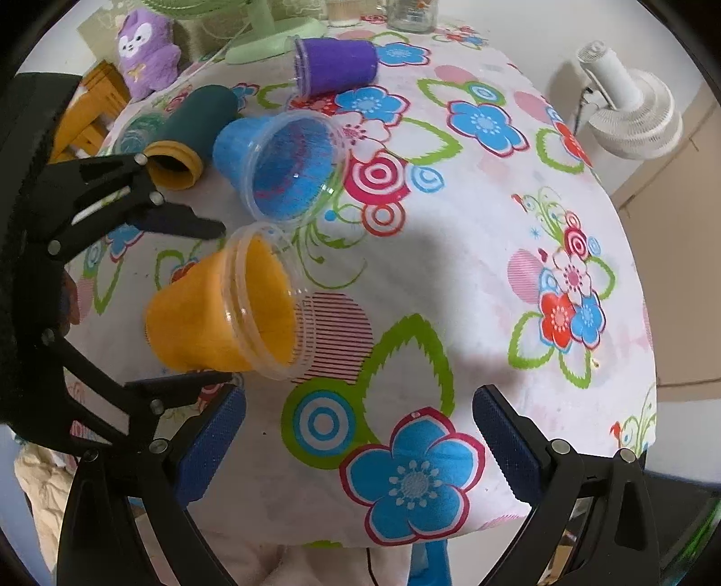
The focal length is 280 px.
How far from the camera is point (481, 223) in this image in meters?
0.17

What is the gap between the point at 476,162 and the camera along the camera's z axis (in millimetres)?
188

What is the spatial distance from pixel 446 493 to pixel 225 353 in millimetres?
148

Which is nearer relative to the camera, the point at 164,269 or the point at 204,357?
the point at 204,357

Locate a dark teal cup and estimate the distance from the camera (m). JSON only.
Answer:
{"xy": [194, 135], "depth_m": 0.171}

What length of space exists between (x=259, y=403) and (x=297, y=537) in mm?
98

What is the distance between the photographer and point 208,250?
0.19m

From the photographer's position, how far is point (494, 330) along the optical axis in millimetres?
157

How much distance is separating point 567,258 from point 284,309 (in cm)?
20.1

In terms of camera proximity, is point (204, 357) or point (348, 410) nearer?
point (204, 357)

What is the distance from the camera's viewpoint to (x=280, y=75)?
0.24 metres

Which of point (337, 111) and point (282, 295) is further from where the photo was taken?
point (337, 111)

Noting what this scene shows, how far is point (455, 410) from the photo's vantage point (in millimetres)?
149

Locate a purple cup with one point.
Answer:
(335, 62)

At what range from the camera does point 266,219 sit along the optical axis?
0.588 feet

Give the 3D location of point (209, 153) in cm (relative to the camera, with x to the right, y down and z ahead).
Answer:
(-13.4, -14.0, 19.6)

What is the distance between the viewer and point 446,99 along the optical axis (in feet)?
0.69

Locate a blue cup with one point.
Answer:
[280, 166]

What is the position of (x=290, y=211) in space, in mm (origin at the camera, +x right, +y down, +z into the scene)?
(-49, -70, 186)

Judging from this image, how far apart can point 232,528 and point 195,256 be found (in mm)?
207

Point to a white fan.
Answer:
(631, 107)

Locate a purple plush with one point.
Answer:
(144, 54)
